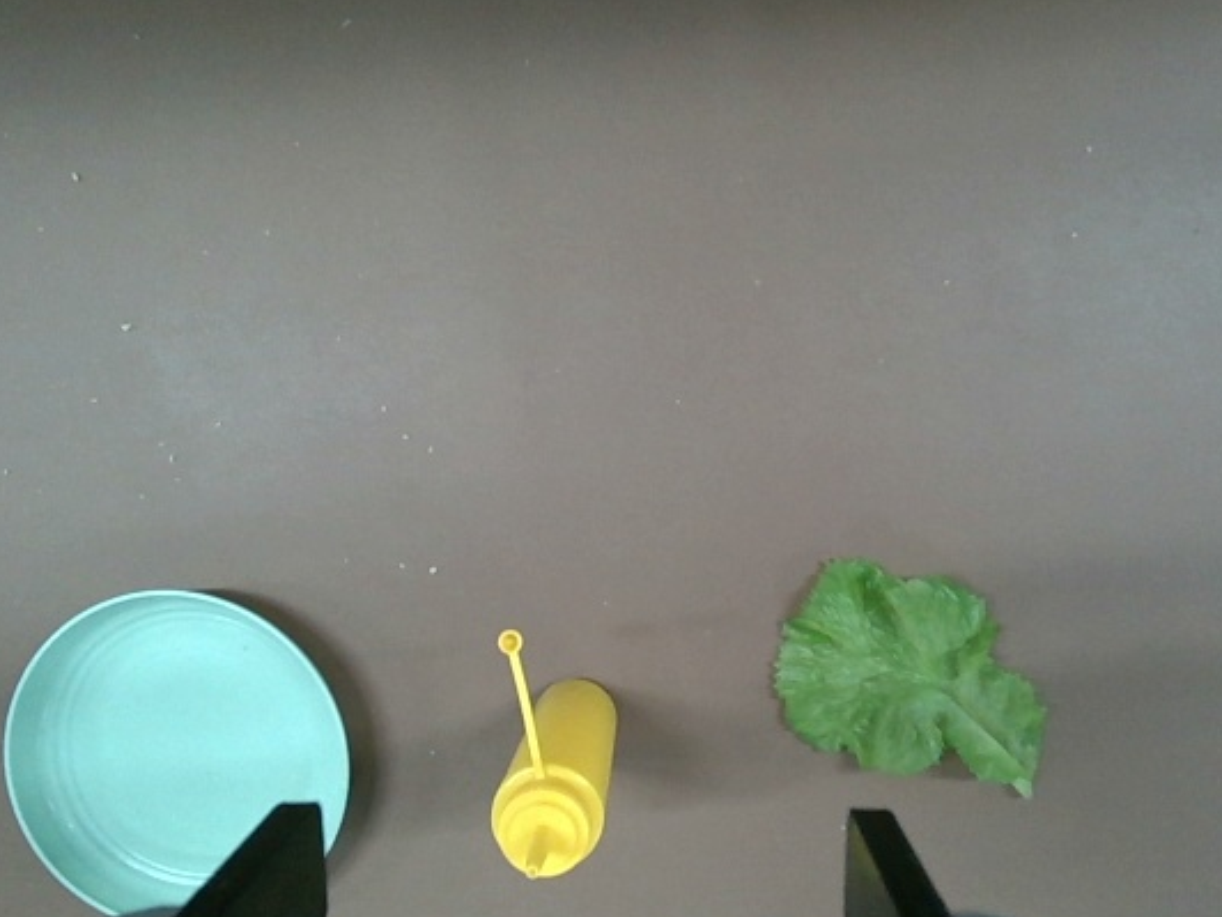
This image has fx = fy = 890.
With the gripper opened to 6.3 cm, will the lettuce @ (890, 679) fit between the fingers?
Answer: no
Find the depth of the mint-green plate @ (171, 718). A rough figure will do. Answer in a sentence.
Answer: Seen from the camera, the mint-green plate @ (171, 718) lies at a depth of 52 cm.
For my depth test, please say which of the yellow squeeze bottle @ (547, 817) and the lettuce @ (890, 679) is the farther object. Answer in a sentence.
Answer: Measured from the camera, the farther of the yellow squeeze bottle @ (547, 817) and the lettuce @ (890, 679) is the lettuce.
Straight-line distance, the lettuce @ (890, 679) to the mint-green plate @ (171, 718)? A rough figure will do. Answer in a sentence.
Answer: The segment joining the lettuce @ (890, 679) and the mint-green plate @ (171, 718) has a length of 41 cm.
